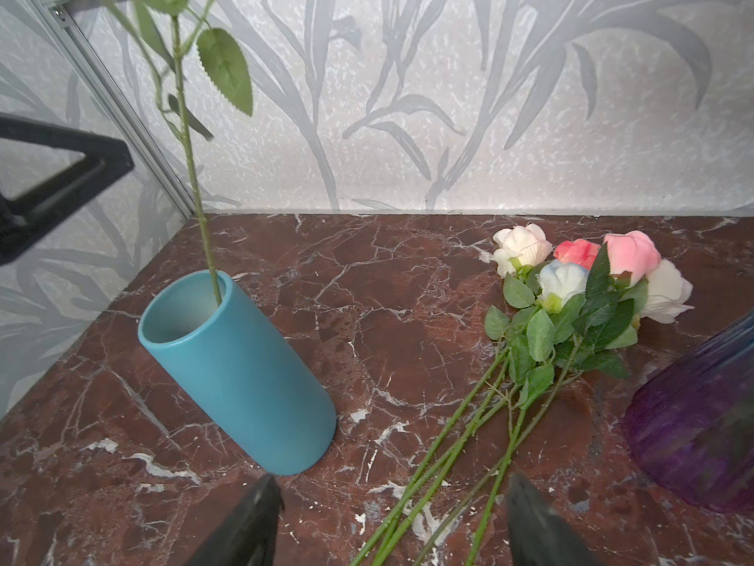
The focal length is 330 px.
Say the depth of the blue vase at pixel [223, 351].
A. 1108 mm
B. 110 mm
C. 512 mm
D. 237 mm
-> D.
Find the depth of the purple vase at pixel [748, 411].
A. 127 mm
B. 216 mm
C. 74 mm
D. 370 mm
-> B.
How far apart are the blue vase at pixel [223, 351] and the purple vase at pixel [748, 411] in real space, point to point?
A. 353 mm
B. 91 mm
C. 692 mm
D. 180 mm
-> A.
